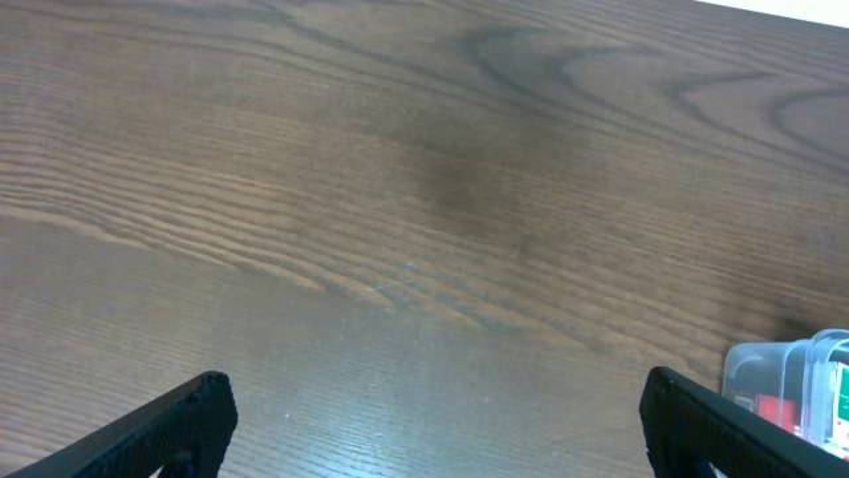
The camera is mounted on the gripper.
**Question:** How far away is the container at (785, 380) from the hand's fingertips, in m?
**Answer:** 0.327 m

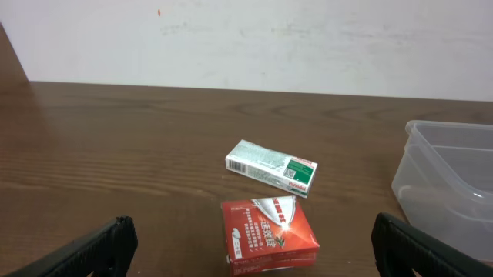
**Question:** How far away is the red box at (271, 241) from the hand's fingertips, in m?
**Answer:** 0.153 m

